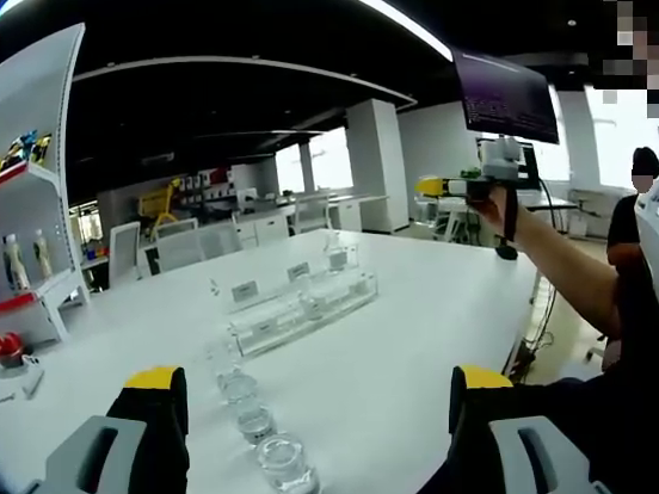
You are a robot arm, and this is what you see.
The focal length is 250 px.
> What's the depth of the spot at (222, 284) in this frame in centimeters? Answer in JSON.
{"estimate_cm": 78.3}
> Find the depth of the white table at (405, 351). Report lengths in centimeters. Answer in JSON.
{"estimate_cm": 37.3}
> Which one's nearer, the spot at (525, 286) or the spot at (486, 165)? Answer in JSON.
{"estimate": "spot at (486, 165)"}
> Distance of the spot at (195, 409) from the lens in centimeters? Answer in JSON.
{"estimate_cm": 26.5}
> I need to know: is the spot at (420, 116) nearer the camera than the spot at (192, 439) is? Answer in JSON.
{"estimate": false}
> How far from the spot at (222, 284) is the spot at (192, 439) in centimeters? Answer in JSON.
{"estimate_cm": 61.2}
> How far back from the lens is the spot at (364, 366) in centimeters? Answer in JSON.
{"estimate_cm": 35.2}
